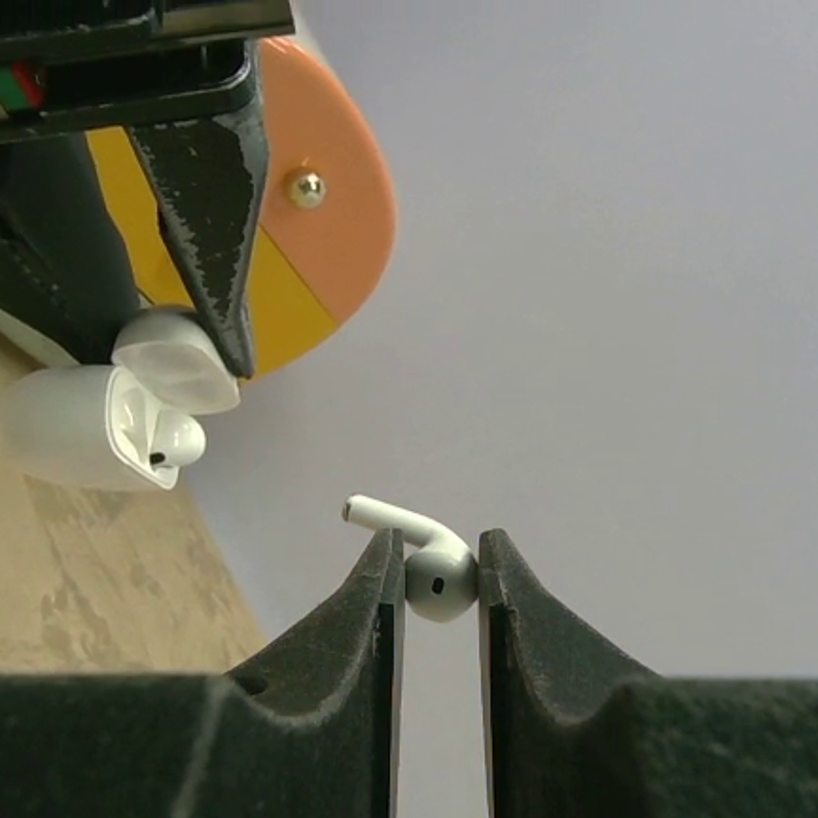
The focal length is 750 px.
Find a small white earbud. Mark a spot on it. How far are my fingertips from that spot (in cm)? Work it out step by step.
Where the fingertips would meet: at (442, 543), depth ≈ 15.0 cm
Small white earbud: at (180, 440), depth ≈ 17.8 cm
Ahead = object depth - fingertip depth = 17.8 - 15.0 = 2.8 cm
Right of the fingertips ≈ -6.3 cm
Down from the fingertips ≈ -2.2 cm
Total distance = √(ahead² + right² + down²) = √(2.8² + (-6.3)² + (-2.2)²) = 7.2 cm
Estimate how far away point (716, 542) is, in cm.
58.2
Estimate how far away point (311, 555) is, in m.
0.61
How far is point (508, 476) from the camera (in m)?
0.59
